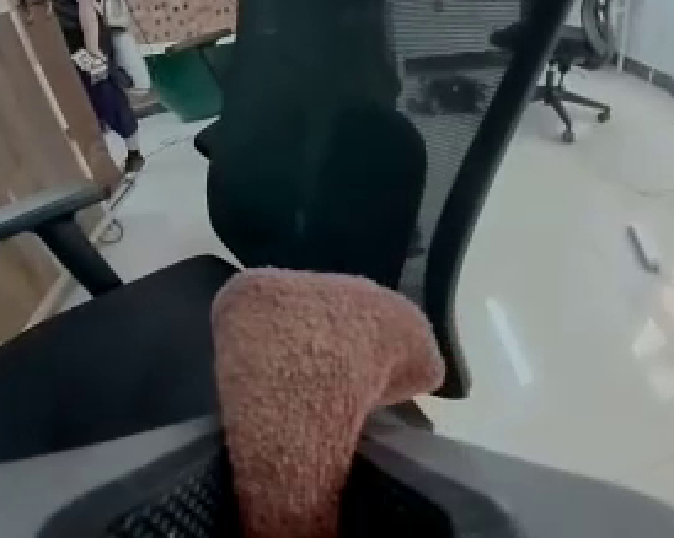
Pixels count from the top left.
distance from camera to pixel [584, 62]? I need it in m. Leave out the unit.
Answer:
1.432
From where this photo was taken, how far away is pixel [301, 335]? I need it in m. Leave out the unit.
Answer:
0.081
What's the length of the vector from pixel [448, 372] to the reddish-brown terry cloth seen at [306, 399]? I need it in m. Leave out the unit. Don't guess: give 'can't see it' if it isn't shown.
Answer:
0.298
